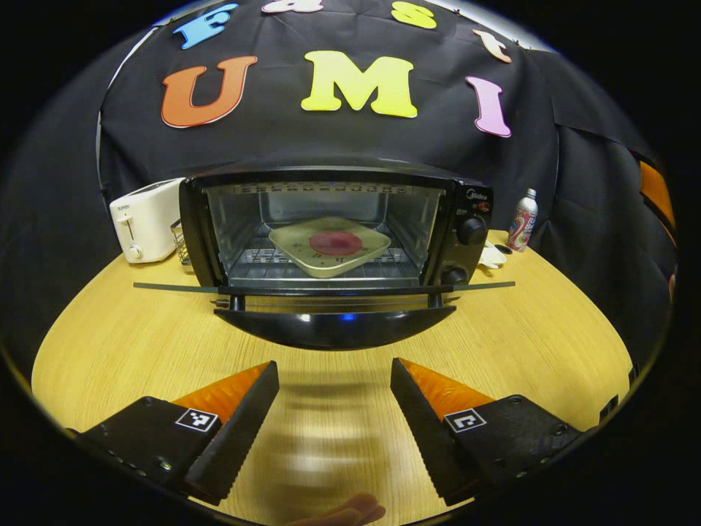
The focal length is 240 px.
Estimate the distance between the camera and pixel (x=412, y=157). Report lengths in mm. Roughly is fine. Spell it out. Five hundred seventy-two millimetres.
Estimate the distance between the camera and pixel (x=182, y=389). Report lengths in mm. Roughly is fine. Spell it out. One hundred fifty-nine millimetres.
Estimate the distance between the camera and pixel (x=480, y=249). Report lengths in mm. Roughly is fine. Spell it out. Two hundred forty-three millimetres.
Estimate the distance between the camera and pixel (x=496, y=279). Report lengths in mm. Roughly is fine. Spell it out. Three hundred seventy-seven millimetres.
